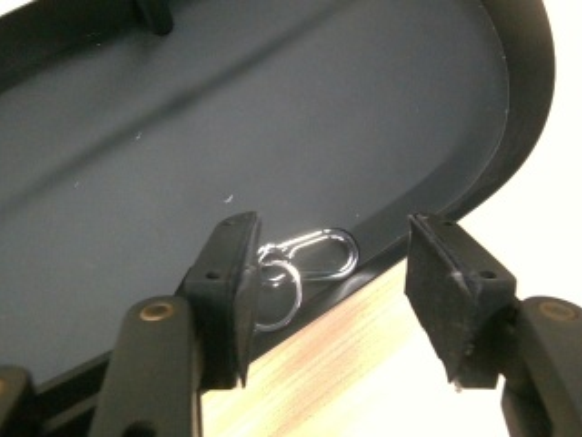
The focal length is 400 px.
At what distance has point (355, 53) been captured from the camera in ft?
0.624

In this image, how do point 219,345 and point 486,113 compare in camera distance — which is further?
point 486,113

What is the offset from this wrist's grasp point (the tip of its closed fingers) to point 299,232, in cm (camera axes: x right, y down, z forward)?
(-0.8, -0.1, 6.4)

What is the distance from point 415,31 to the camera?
195 mm

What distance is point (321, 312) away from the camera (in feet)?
0.574

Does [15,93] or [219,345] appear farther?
[15,93]

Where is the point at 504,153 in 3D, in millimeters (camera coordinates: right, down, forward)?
(102, -31, 185)

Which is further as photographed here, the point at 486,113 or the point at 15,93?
the point at 486,113

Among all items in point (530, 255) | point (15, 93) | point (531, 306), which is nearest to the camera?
point (531, 306)

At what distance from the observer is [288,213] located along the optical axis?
178mm

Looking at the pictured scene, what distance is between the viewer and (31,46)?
16.4cm

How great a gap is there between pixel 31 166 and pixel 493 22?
9.07 inches

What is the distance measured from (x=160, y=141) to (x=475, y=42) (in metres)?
0.163

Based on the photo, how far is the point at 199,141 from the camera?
0.177 meters

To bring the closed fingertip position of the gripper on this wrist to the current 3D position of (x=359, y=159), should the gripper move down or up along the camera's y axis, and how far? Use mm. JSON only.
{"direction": "up", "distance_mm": 35}

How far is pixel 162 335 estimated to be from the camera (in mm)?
63

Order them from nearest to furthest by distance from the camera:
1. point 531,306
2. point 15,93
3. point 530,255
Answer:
point 531,306 → point 15,93 → point 530,255

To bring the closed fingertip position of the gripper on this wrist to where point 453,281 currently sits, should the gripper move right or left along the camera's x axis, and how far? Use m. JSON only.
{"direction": "right", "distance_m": 0.022}

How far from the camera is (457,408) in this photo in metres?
0.179

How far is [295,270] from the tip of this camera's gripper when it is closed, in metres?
0.061

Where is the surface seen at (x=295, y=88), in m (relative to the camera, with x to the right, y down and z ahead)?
(0.002, -0.061, 0.185)

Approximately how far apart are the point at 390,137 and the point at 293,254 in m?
0.072

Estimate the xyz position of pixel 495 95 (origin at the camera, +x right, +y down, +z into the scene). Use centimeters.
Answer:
(10.3, -6.2, 19.6)

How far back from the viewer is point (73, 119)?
172 millimetres

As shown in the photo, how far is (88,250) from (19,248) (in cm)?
2.7

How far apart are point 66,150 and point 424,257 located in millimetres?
154

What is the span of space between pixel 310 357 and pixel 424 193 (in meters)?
0.092
